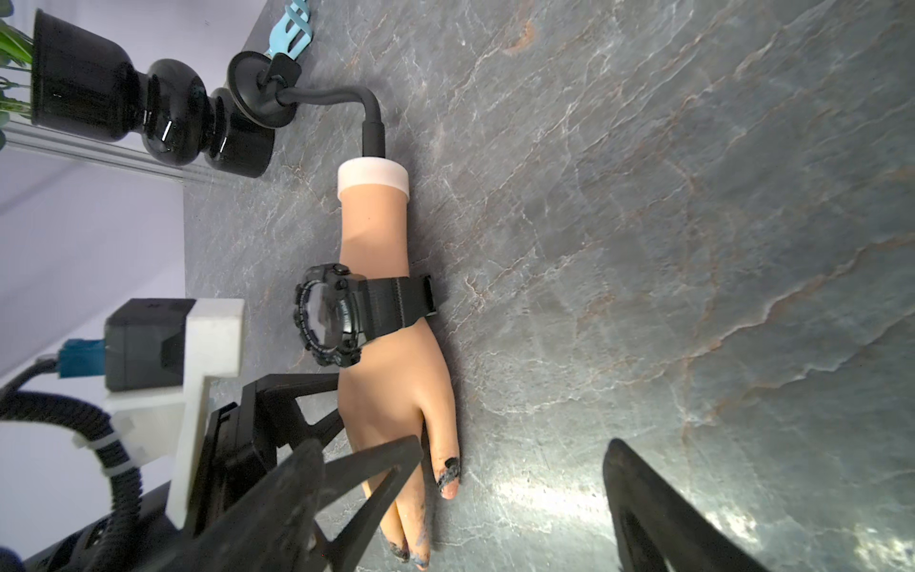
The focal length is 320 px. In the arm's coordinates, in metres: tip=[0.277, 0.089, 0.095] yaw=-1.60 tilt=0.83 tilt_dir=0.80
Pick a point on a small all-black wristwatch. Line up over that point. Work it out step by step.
Small all-black wristwatch: at (350, 311)
Where the gripper would land: (570, 393)
Gap right in the picture ~ -0.095 m
Gap up in the picture ~ 0.038 m
Picture right, in the arm's axes = (cos(yaw), sin(yaw)) = (cos(-1.60), sin(-1.60)) = (-0.029, -1.000)
Picture up, in the arm's axes = (-sin(yaw), cos(yaw)) = (1.000, -0.029)
Move = gap right * picture right + gap up * picture up = -0.095 * (-0.029, -1.000) + 0.038 * (1.000, -0.029) = (0.041, 0.094) m
New position = tip + move = (0.277, 0.089) + (0.041, 0.094) = (0.318, 0.183) m
Distance to move = sqrt(0.041**2 + 0.094**2) = 0.103 m
Already lined up (within 0.02 m)? 0.103 >= 0.02, so no
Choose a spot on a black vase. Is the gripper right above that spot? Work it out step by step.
Black vase: at (96, 100)
Where the gripper would land: (570, 393)
Gap right in the picture ~ -0.387 m
Gap up in the picture ~ 0.213 m
Picture right, in the arm's axes = (cos(yaw), sin(yaw)) = (cos(-1.60), sin(-1.60)) = (-0.029, -1.000)
Picture up, in the arm's axes = (-sin(yaw), cos(yaw)) = (1.000, -0.029)
Move = gap right * picture right + gap up * picture up = -0.387 * (-0.029, -1.000) + 0.213 * (1.000, -0.029) = (0.224, 0.381) m
New position = tip + move = (0.277, 0.089) + (0.224, 0.381) = (0.501, 0.470) m
Distance to move = sqrt(0.224**2 + 0.381**2) = 0.442 m
Lined up (within 0.02 m)? 0.442 >= 0.02, so no
